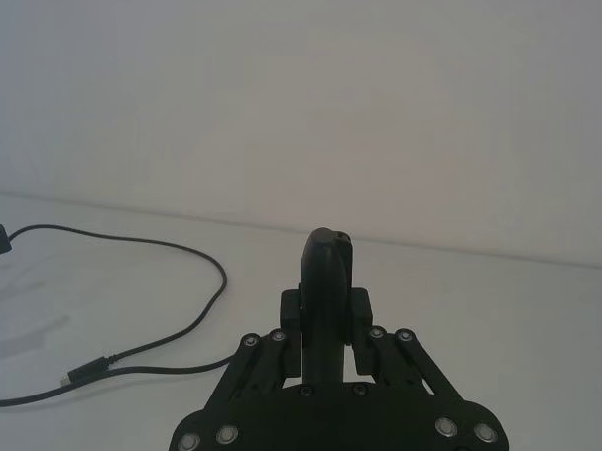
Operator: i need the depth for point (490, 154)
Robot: 46.2 centimetres
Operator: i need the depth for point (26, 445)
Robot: 25.8 centimetres
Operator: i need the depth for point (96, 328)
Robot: 36.4 centimetres
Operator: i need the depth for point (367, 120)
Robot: 47.3 centimetres
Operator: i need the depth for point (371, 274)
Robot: 43.3 centimetres
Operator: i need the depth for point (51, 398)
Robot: 29.1 centimetres
